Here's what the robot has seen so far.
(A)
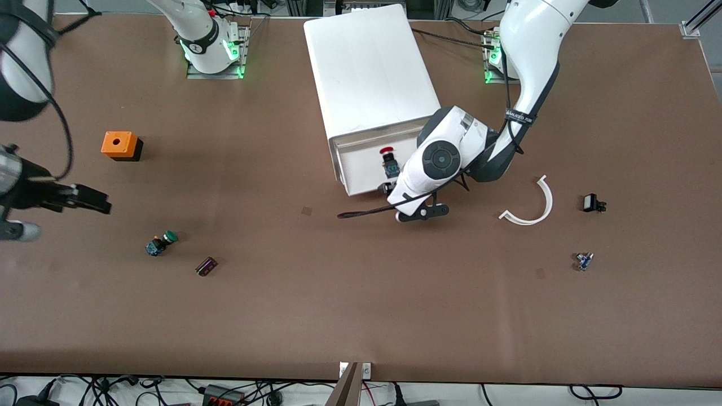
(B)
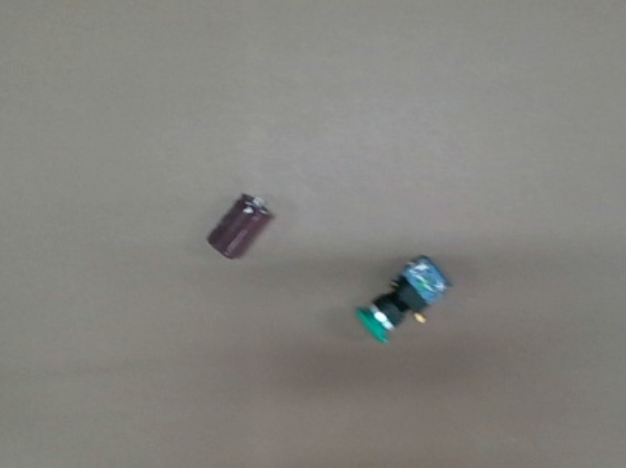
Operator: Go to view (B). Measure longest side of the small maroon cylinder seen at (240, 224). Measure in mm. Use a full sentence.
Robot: Along its longest axis, the small maroon cylinder seen at (240, 224) measures 56 mm.
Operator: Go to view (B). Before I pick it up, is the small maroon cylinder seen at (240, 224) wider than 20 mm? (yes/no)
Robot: Yes
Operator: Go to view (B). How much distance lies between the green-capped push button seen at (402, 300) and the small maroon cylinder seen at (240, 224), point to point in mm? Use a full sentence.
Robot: The straight-line distance between the green-capped push button seen at (402, 300) and the small maroon cylinder seen at (240, 224) is 150 mm.
